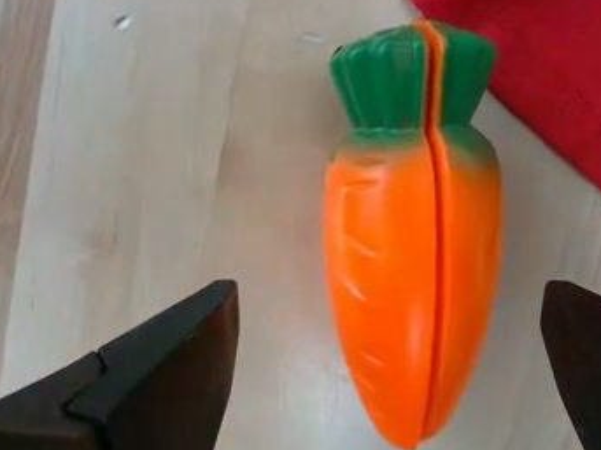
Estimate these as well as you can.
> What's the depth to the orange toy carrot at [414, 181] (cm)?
10.8 centimeters
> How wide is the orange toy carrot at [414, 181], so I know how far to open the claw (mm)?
36 millimeters
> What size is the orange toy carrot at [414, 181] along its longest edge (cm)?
9.0 centimeters
